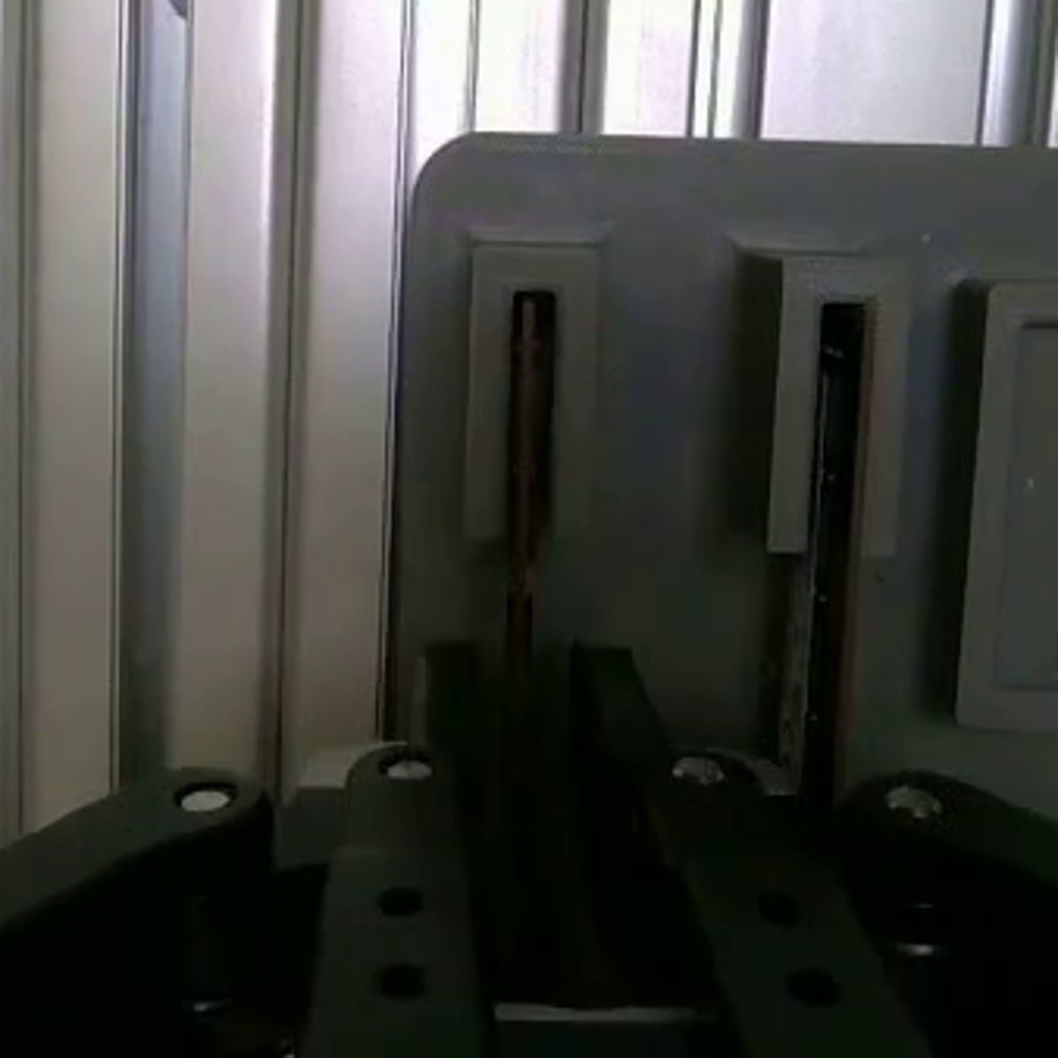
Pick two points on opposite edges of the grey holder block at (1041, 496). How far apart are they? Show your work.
Real size ≈ 5.8 cm
Edges: (1036, 731), (1047, 283)
Size in the image = sqrt((1047 - 1036)^2 + (731 - 283)^2) = 448 px
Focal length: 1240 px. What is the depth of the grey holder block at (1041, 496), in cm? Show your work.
Distance = focal length * real size / size in the image = 1240 * 5.8 / 448 = 16.1 cm
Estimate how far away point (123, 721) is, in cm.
18.4
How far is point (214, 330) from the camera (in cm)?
17.7
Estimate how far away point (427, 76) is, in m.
0.172
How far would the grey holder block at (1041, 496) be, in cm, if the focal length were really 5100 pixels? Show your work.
Distance = focal length * real size / size in the image = 5100 * 5.8 / 448 = 66.0 cm
